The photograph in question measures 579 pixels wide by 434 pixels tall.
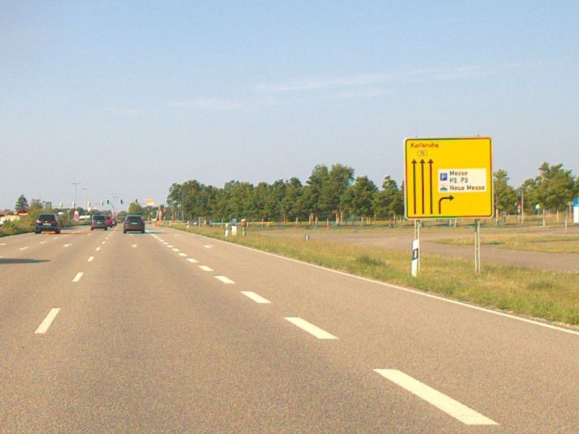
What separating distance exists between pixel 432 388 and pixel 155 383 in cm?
258

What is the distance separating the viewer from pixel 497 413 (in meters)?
9.10

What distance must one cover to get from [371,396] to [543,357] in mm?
3817

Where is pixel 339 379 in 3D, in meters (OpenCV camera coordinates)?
(0.48, 1.50, 10.76)

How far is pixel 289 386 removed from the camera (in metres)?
10.2

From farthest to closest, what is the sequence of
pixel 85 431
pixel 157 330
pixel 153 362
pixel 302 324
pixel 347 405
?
1. pixel 302 324
2. pixel 157 330
3. pixel 153 362
4. pixel 347 405
5. pixel 85 431

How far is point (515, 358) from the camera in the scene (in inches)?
498

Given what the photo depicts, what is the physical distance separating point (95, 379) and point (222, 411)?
6.87 feet

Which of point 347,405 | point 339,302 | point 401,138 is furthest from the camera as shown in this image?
point 401,138

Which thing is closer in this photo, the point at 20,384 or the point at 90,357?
the point at 20,384

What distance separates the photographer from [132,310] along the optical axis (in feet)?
60.6

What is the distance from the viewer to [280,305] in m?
19.9

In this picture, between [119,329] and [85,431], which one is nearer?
[85,431]

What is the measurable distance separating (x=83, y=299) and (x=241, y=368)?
391 inches

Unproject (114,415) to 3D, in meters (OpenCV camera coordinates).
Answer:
(-1.39, 1.51, 8.69)

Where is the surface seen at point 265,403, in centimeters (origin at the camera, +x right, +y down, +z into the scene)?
(-21, 149, 924)

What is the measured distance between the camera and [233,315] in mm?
17608

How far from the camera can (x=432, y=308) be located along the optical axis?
64.6 feet

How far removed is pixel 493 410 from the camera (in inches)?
360

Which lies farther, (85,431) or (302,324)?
(302,324)

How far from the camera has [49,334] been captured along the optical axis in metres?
14.5

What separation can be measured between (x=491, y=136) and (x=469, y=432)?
964 inches

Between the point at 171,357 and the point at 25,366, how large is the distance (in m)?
1.74
